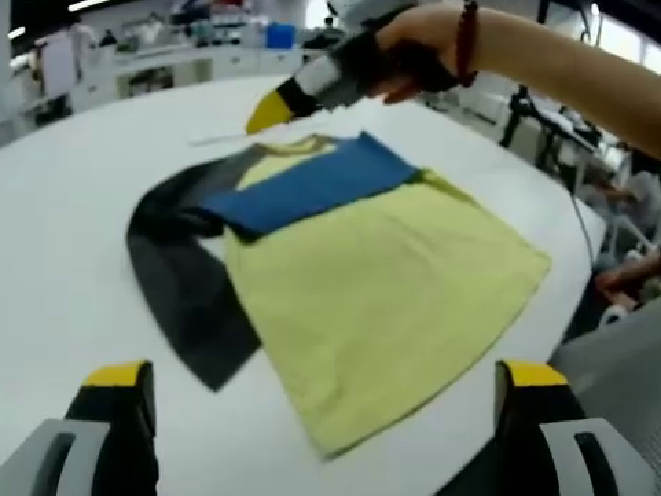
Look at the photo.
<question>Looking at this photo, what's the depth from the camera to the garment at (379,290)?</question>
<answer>260 mm</answer>
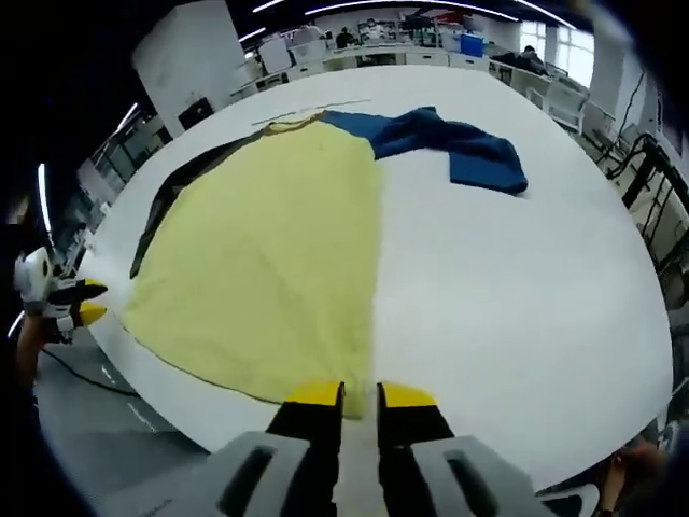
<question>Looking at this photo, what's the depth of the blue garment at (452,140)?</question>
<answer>220 mm</answer>
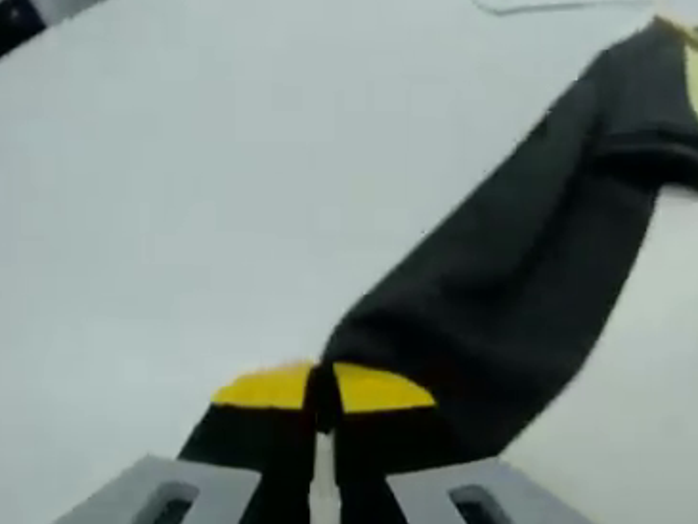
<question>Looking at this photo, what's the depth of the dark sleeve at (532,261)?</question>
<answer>168 mm</answer>
